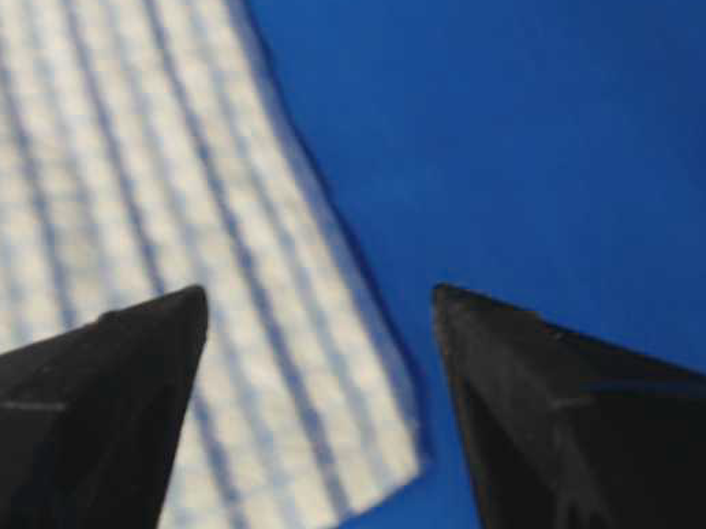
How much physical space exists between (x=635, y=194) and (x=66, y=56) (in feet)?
0.645

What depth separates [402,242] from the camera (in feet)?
0.919

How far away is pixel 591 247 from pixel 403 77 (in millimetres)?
86

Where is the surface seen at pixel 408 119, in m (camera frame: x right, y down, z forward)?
(0.019, -0.049, 0.298)

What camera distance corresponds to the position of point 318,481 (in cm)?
25.0

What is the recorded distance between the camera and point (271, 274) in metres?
0.274

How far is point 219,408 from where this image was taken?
25.7cm

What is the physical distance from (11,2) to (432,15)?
5.87 inches

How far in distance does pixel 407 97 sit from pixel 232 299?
93 mm

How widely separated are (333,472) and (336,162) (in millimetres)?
100

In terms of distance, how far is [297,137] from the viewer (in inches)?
11.63

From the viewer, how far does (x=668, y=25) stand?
1.045 feet

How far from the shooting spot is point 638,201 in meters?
0.290

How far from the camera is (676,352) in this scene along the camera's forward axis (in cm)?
27.0

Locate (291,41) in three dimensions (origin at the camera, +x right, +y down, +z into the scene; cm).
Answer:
(-2.2, -7.8, 31.0)

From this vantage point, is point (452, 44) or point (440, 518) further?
point (452, 44)

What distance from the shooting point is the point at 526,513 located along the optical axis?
0.131 meters

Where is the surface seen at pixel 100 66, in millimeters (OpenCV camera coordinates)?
(-86, -68, 300)

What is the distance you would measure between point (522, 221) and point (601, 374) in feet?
0.621
